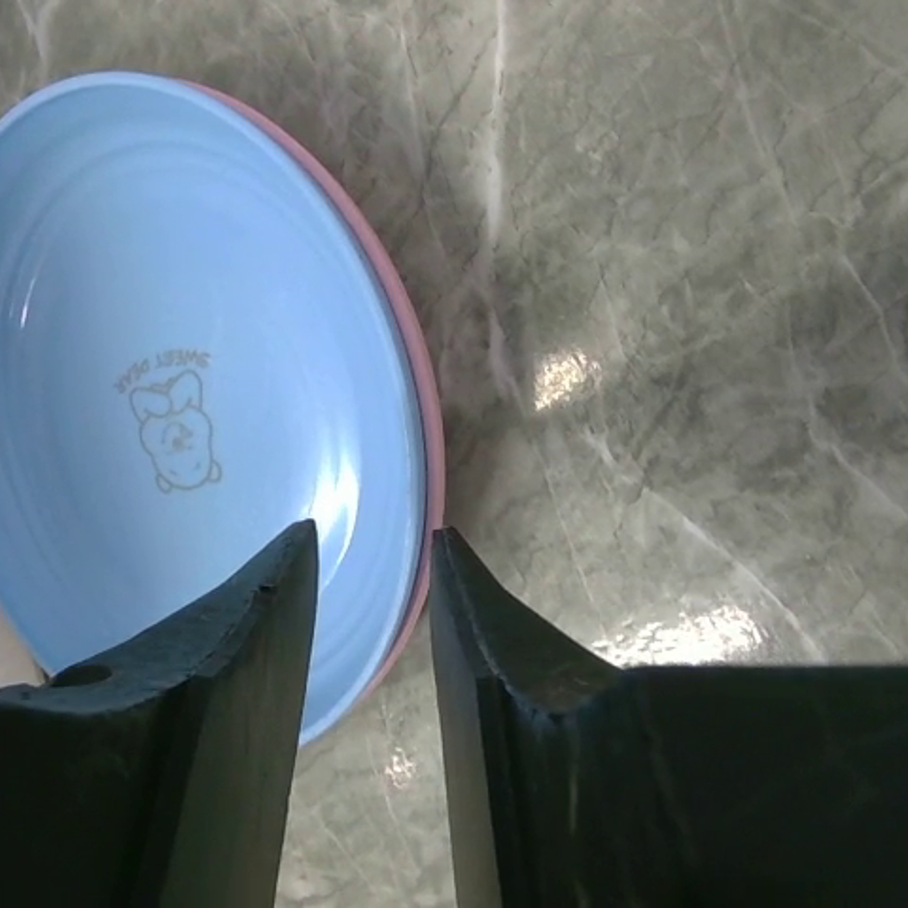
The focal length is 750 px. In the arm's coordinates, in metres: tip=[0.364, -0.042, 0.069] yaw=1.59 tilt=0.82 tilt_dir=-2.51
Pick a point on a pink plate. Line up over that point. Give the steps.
Pink plate: at (422, 388)
Where the gripper would land: (498, 476)
Offset right in the picture: about -0.011 m
Offset up in the picture: about 0.025 m
Picture right, in the arm's axes = (cos(yaw), sin(yaw)) = (cos(1.59), sin(1.59)) = (-0.019, 1.000)
Picture up, in the arm's axes = (-sin(yaw), cos(yaw)) = (-1.000, -0.019)
Move = offset right * picture right + offset up * picture up = -0.011 * (-0.019, 1.000) + 0.025 * (-1.000, -0.019) = (-0.025, -0.011) m
Goal = tip + move = (0.364, -0.042) + (-0.025, -0.011) = (0.339, -0.053) m
Length of the move = sqrt((-0.025)^2 + (-0.011)^2) = 0.027 m
Lined up to begin with (within 0.02 m)? 0.027 >= 0.02, so no
